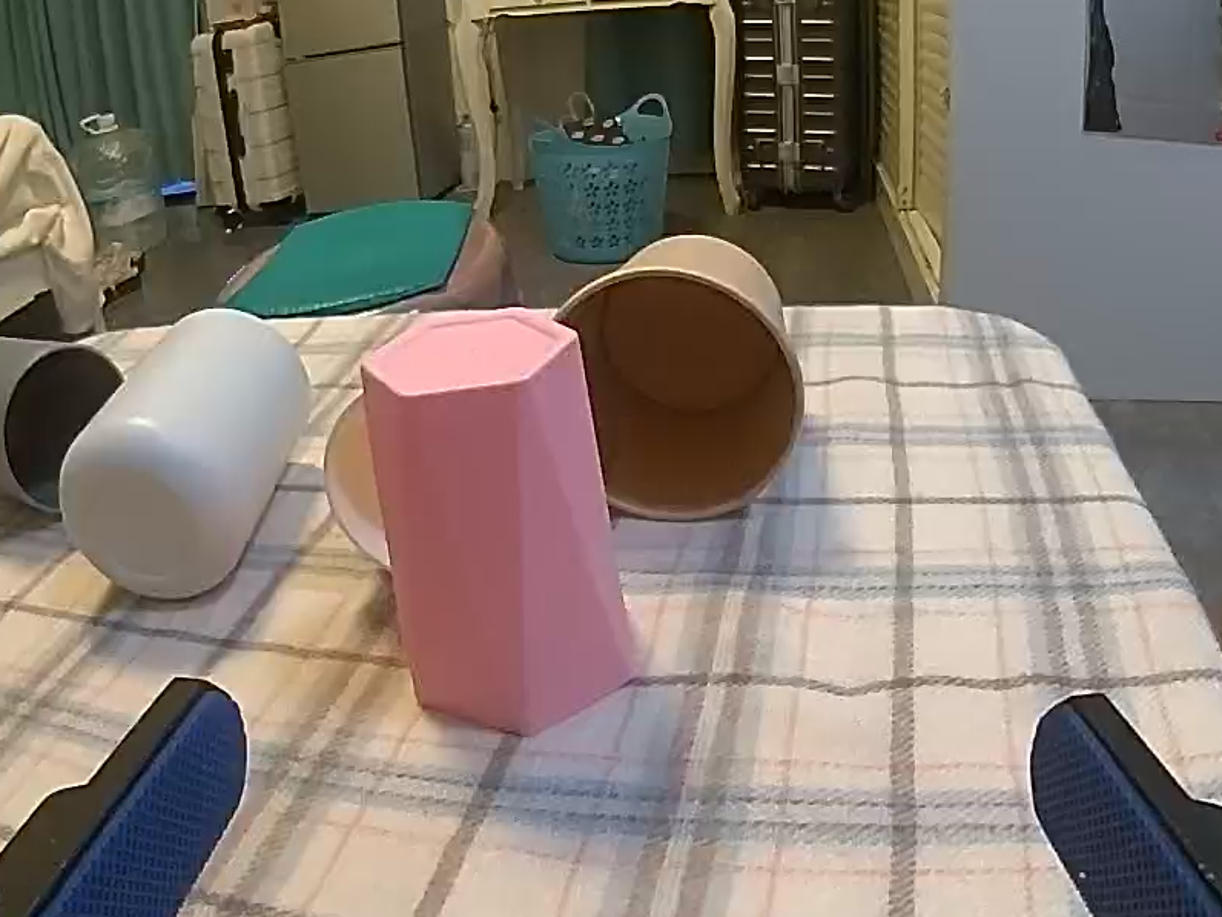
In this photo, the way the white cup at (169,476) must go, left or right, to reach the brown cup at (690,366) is right.
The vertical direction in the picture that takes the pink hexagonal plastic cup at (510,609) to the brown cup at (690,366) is up.
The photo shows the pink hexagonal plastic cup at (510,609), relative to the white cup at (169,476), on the right.
